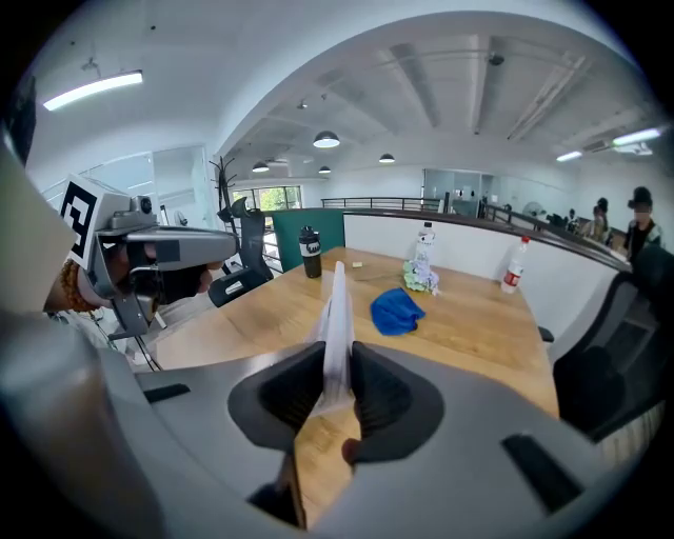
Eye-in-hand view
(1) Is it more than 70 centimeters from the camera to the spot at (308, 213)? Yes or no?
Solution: Yes.
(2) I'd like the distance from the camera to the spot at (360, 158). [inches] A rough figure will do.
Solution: About 208 inches.
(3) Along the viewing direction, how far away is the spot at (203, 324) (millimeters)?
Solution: Its depth is about 416 millimeters.
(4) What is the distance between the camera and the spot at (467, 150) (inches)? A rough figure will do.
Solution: 129 inches from the camera.
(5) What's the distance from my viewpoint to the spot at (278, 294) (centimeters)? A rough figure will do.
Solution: About 57 centimeters.
